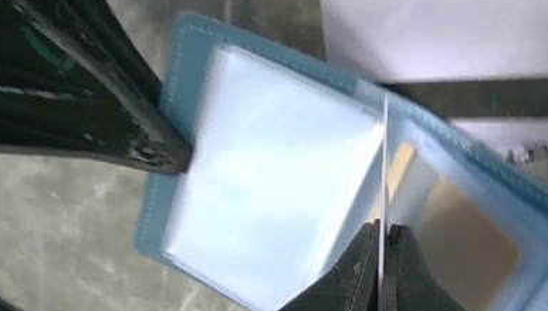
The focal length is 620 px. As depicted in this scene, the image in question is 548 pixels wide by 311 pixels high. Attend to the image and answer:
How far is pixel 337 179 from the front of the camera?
20.1 cm

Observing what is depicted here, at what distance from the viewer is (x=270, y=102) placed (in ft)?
0.667

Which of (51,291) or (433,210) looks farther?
(51,291)

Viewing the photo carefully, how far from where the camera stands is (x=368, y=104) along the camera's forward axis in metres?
0.188

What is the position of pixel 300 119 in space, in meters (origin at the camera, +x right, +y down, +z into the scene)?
(0.009, -0.011, 0.201)

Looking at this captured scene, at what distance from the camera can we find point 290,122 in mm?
203

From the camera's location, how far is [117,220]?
12.42 inches

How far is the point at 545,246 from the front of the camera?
162mm

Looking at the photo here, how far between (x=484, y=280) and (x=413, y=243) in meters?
0.066

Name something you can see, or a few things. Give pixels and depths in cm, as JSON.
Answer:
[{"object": "open card holder", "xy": [251, 178], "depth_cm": 21.6}]

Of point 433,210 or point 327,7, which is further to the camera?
point 327,7

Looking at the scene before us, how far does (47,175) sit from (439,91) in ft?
0.767

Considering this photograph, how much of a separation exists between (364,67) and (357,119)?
0.071 ft

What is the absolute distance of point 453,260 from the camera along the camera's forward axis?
0.178 m

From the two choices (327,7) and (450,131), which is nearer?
(450,131)

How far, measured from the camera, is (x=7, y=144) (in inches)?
8.48

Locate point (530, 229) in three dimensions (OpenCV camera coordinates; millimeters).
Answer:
(72, 21, 164)

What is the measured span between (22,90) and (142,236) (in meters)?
0.074
